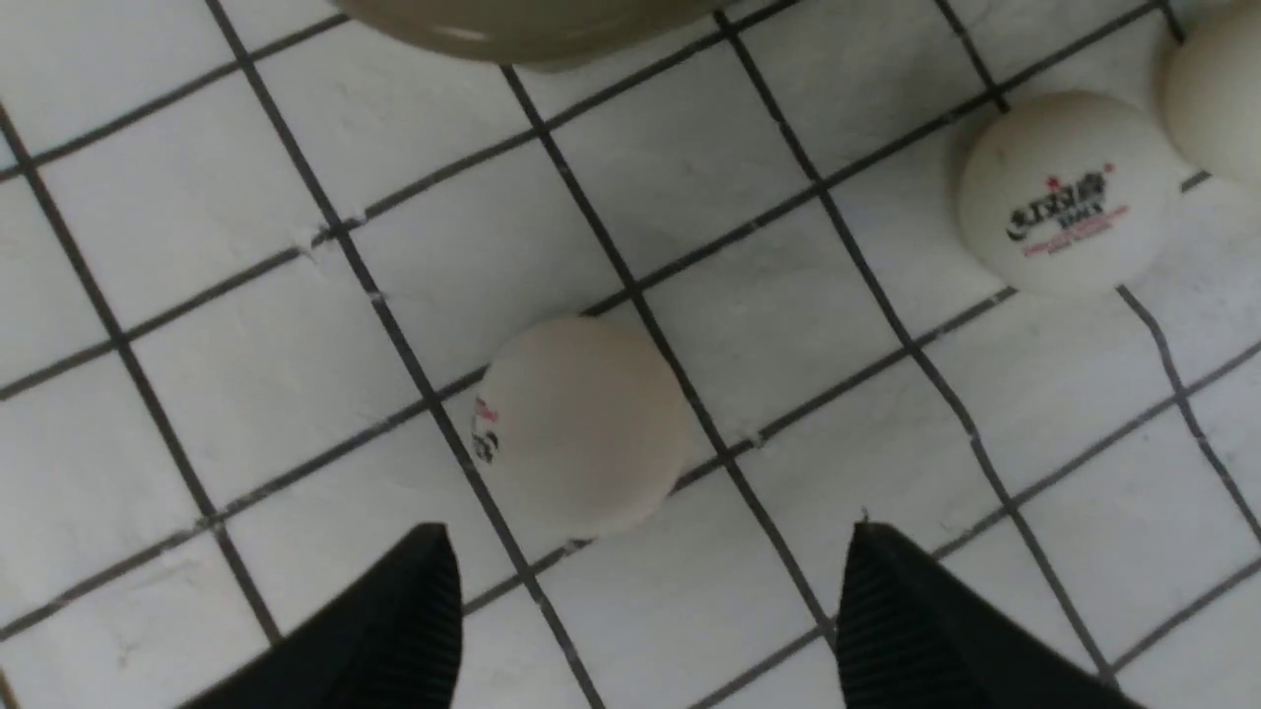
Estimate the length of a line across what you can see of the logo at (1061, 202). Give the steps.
Physical span ≈ 1.3 cm
Opposite edges: (1051, 176), (1077, 241)
Apparent span = √((1077 − 1051)² + (241 − 176)²) = 70 px
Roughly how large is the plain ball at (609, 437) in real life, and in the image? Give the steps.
Physical span ≈ 4.0 cm
Opposite edges: (485, 375), (680, 473)
Apparent span = √((680 − 485)² + (473 − 375)²) = 218 px
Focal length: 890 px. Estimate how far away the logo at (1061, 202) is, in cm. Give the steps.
Distance from the camera = focal length × physical span ÷ apparent span = 890 × 1.3 ÷ 70 = 16.5 cm
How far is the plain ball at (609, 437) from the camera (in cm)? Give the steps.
Distance from the camera = focal length × physical span ÷ apparent span = 890 × 4.0 ÷ 218 = 16.3 cm
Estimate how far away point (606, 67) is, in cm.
19.4
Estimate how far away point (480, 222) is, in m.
0.19
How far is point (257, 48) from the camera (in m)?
0.19
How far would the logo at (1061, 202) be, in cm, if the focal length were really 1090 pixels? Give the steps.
Distance from the camera = focal length × physical span ÷ apparent span = 1090 × 1.3 ÷ 70 = 20.2 cm
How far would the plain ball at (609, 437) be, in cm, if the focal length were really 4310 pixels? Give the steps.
Distance from the camera = focal length × physical span ÷ apparent span = 4310 × 4.0 ÷ 218 = 79.1 cm
